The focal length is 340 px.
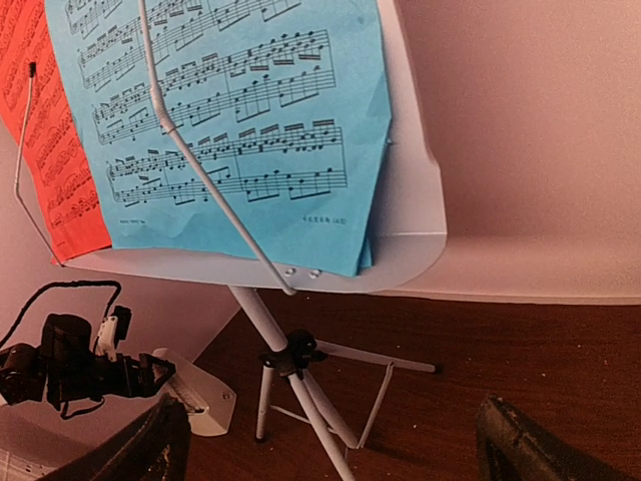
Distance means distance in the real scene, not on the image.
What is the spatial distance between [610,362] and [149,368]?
28.69 inches

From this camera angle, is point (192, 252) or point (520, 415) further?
point (192, 252)

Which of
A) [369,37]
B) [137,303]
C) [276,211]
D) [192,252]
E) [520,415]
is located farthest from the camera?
[137,303]

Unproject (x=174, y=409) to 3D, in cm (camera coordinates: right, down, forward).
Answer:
(-4.5, 5.1, 8.5)

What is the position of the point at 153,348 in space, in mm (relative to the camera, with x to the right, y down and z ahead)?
(-443, 283, 770)

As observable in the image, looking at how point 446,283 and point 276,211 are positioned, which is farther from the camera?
point 446,283

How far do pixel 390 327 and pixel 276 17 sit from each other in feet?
2.11

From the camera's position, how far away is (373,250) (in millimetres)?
147

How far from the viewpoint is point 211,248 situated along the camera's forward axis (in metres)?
0.19

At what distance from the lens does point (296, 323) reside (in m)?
0.80

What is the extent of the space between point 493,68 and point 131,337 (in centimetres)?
92.8

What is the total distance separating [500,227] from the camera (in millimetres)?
555

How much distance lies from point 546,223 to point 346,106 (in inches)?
20.86

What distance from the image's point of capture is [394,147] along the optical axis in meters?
0.13

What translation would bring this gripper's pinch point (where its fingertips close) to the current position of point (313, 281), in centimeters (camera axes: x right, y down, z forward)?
(-0.7, -3.6, 5.3)

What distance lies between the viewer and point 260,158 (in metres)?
0.15

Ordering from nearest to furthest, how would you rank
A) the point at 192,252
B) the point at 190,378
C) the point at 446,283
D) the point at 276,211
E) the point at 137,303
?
the point at 276,211
the point at 192,252
the point at 190,378
the point at 446,283
the point at 137,303

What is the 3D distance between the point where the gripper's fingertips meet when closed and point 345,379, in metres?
0.56

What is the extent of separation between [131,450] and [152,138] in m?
0.16

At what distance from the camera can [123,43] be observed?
0.472ft

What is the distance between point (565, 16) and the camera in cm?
30.8

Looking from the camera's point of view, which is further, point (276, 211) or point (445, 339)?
point (445, 339)

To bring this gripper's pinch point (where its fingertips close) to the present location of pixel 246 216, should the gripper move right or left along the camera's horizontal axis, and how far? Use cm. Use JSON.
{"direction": "left", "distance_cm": 4.0}

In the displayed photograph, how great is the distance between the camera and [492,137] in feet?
1.56

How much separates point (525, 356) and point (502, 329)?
7.7 cm

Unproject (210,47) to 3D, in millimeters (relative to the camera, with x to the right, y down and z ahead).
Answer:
(-52, -87, 132)

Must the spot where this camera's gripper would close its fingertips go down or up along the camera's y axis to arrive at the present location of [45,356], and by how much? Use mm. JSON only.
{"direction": "down", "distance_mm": 102}
